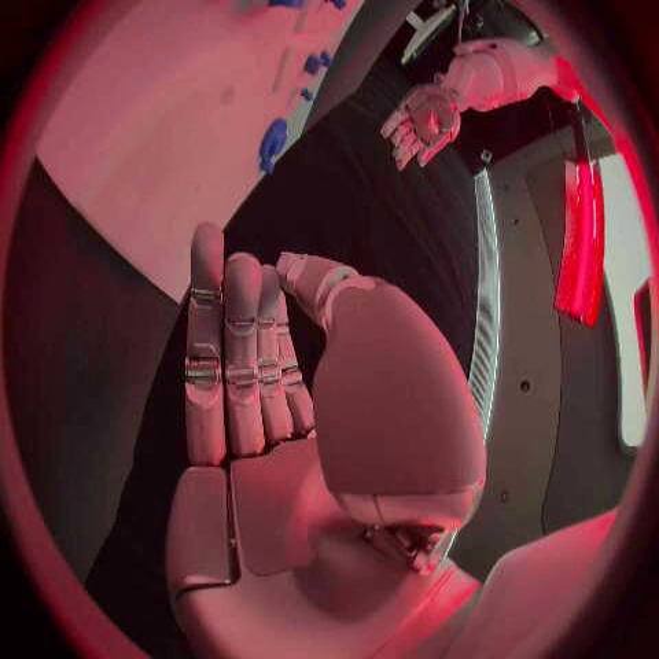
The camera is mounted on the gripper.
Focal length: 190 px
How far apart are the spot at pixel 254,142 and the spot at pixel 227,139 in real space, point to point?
Roughly 77 millimeters
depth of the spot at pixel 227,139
Roughly 141 millimeters
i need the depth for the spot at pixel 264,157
Roughly 250 millimeters
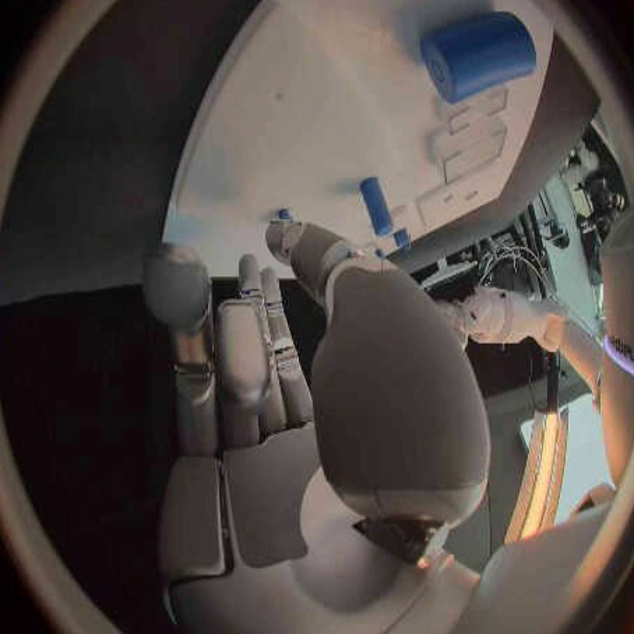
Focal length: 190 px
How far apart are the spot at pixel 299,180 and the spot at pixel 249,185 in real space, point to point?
Roughly 38 millimeters
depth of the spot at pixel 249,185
Roughly 115 millimeters
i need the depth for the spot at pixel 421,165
Roughly 144 millimeters
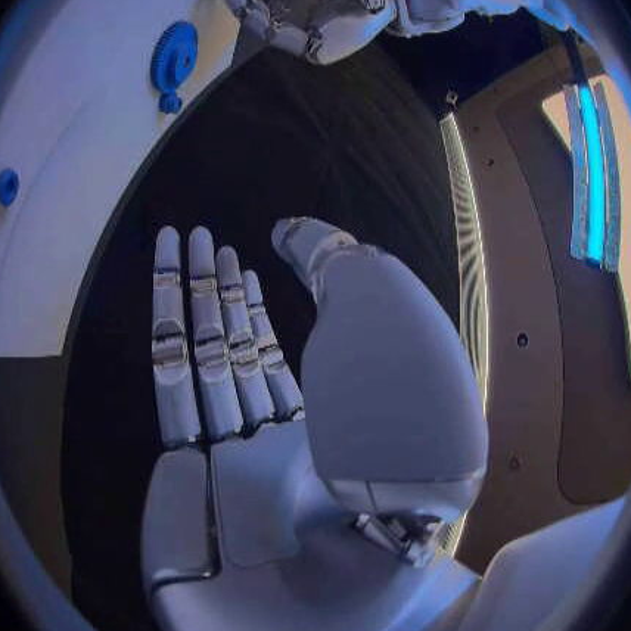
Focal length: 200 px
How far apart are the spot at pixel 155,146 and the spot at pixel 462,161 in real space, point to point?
Roughly 2681 millimeters
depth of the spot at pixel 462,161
Roughly 1629 millimeters
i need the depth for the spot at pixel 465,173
Roughly 1599 millimeters
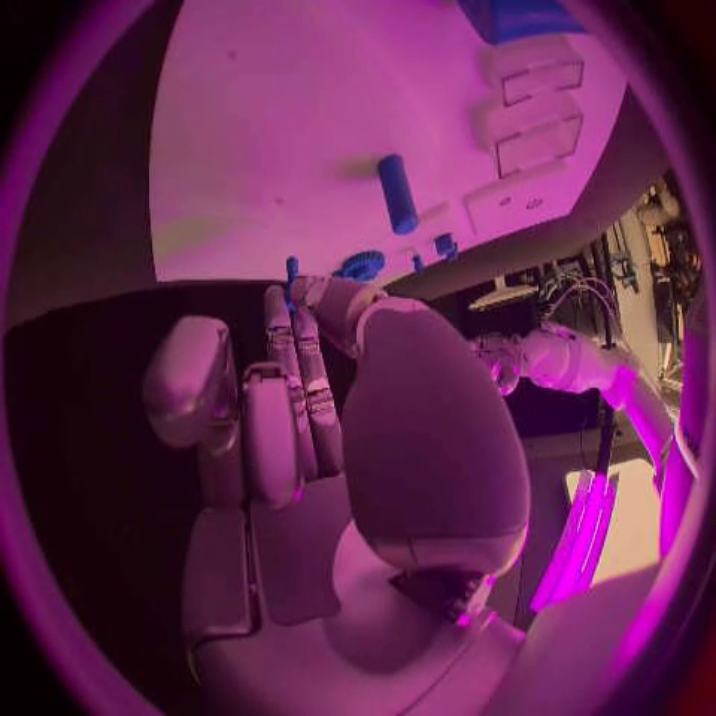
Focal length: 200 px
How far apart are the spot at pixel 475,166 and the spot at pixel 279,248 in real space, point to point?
Roughly 190 millimeters
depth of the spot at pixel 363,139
Roughly 92 millimeters
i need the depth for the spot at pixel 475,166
Roughly 118 millimeters
